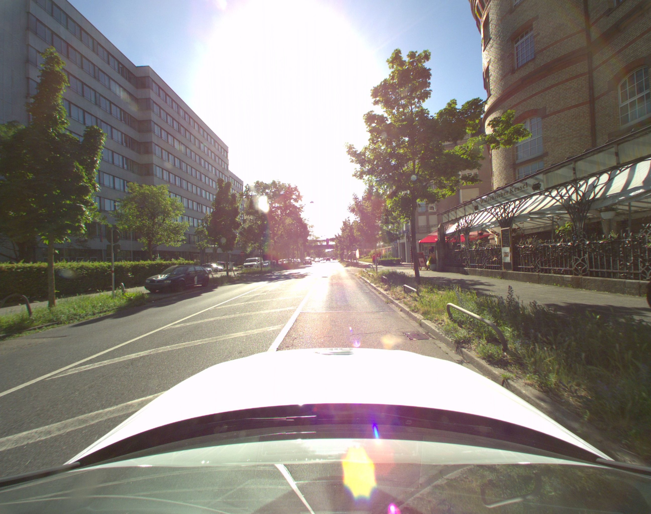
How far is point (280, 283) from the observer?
49.1ft

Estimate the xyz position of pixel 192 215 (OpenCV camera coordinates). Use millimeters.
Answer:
(-30245, -8737, 53337)

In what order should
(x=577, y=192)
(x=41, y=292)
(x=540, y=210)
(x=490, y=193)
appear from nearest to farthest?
(x=577, y=192) < (x=540, y=210) < (x=490, y=193) < (x=41, y=292)

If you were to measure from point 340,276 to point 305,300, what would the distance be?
1013cm

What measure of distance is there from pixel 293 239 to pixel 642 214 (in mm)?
49373

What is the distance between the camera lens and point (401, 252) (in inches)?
1622

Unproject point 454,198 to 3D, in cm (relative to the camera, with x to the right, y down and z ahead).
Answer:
(1631, -741, 3184)

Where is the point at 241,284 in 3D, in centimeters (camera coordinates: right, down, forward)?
(-592, 194, 1628)

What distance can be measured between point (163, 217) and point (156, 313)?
74.9 feet

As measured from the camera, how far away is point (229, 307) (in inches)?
313

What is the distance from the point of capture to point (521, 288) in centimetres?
743

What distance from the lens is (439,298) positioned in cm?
616

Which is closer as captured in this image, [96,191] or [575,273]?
[575,273]

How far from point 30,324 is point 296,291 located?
8.06 metres

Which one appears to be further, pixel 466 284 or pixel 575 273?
pixel 466 284

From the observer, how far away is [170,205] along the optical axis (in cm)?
2944

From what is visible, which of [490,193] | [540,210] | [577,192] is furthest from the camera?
[490,193]

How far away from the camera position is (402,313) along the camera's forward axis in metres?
6.62

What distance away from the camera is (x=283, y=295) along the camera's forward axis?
32.9 ft

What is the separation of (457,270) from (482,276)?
264 centimetres

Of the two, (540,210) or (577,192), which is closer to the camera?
(577,192)

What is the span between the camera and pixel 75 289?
12.4 metres

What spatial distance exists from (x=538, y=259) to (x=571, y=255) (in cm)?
116
